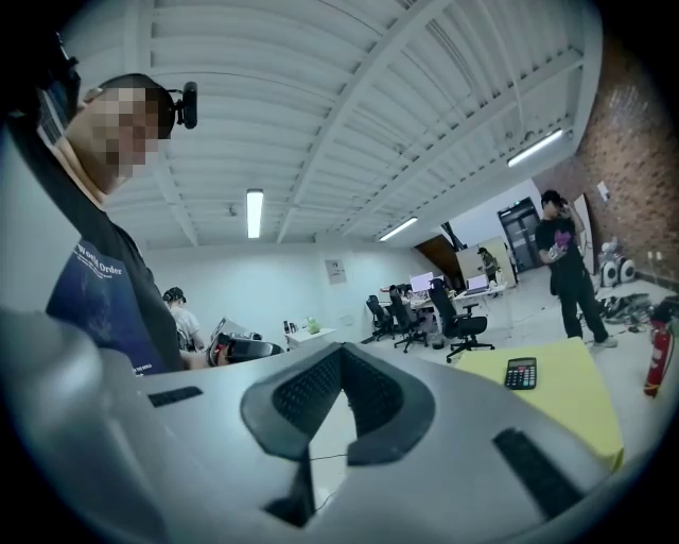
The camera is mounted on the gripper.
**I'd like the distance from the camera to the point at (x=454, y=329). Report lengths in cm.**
170.9 centimeters, roughly.

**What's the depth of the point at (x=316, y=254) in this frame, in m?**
Maybe 3.769 meters.

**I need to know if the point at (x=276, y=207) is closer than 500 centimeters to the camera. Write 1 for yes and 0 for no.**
1

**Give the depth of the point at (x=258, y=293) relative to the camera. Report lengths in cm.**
Its depth is about 292.3 centimeters.

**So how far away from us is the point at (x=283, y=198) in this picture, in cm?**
Roughly 236.7 centimeters from the viewpoint.

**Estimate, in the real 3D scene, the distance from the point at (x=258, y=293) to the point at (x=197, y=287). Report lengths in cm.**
About 117.7 centimeters.

